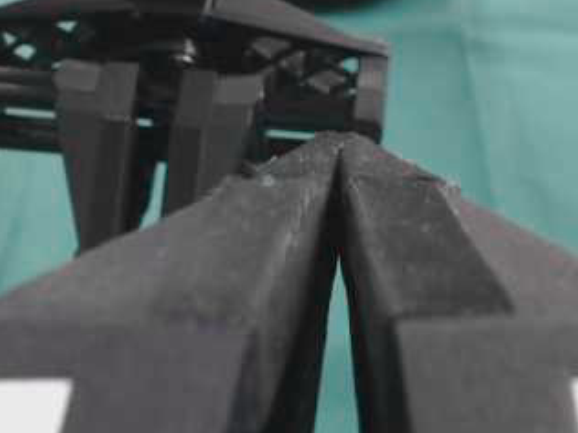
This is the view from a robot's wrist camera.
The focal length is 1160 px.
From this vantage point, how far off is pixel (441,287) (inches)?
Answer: 2.7 inches
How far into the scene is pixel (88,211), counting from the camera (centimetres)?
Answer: 31.5 centimetres
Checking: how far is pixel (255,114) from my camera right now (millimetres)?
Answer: 320 millimetres
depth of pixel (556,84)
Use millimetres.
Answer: 613 millimetres
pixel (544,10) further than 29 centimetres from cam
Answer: yes
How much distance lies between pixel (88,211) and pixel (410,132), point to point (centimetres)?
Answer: 29.7 centimetres
